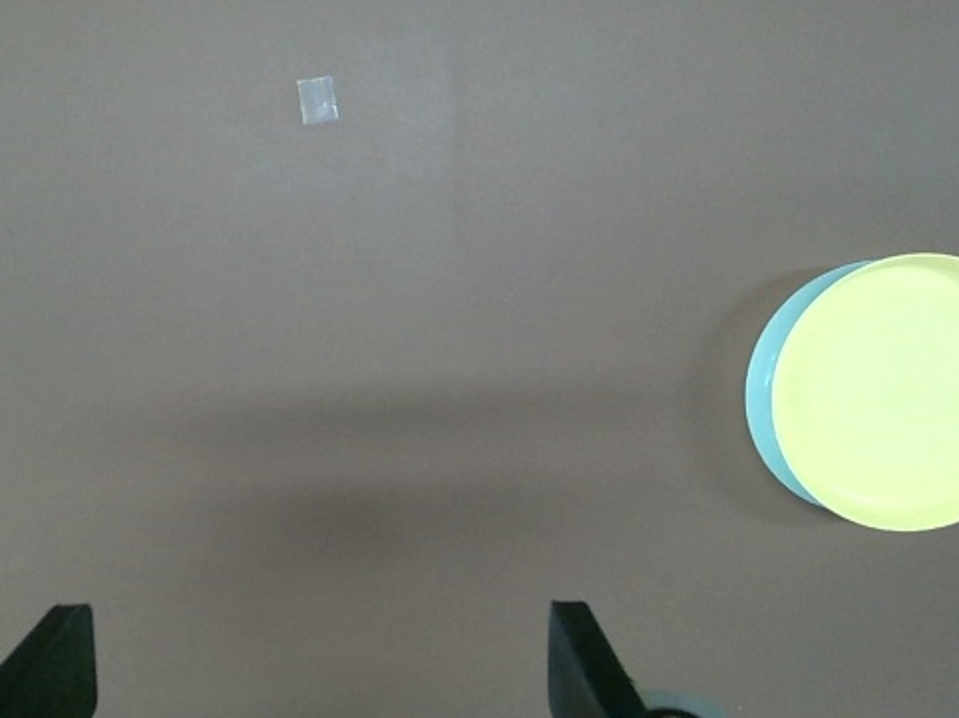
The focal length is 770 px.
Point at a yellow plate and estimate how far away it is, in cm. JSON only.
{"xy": [888, 370], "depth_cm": 51.9}
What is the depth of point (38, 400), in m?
0.559
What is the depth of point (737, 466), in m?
0.553
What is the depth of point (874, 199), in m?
0.523
